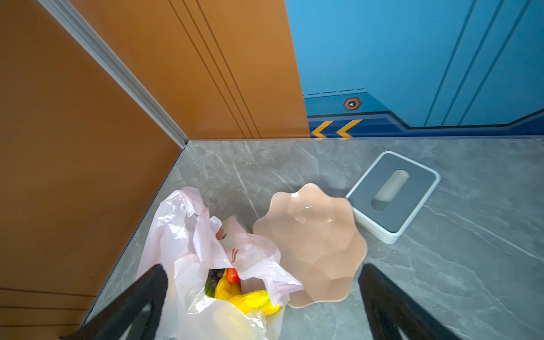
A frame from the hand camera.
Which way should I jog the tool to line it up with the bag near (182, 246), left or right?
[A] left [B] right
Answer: [A]
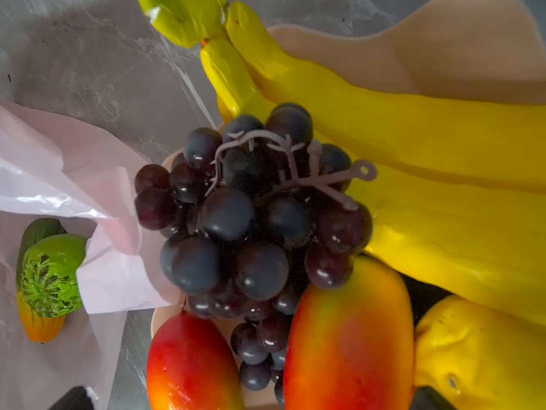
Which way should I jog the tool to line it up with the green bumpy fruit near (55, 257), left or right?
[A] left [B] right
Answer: [A]
